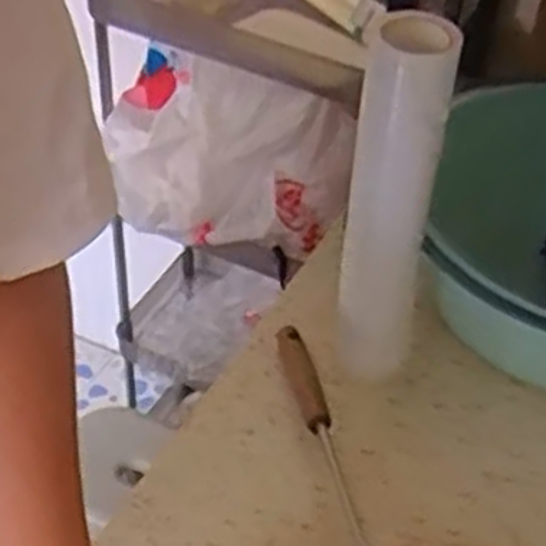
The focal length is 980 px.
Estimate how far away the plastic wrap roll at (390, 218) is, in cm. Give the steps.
Edges: (418, 9), (355, 378)
Physical size ≈ 27.1 cm
Size in the image = √((418 − 355)² + (378 − 9)²) = 374 px
Depth = focal length × physical size / size in the image = 980 × 27.1 / 374 = 71.0 cm
